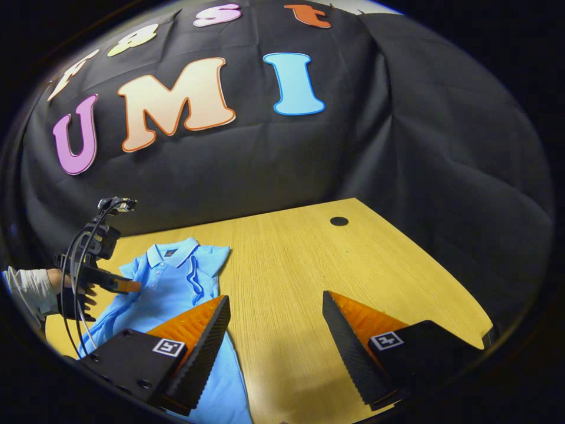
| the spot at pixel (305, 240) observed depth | 468 mm |
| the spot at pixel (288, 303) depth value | 288 mm |
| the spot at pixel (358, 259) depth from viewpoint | 370 mm |
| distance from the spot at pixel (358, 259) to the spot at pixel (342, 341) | 314 mm |
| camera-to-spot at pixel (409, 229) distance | 684 mm |
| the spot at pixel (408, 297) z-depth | 248 mm |
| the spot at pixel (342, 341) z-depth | 84 mm |
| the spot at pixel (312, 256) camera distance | 405 mm |
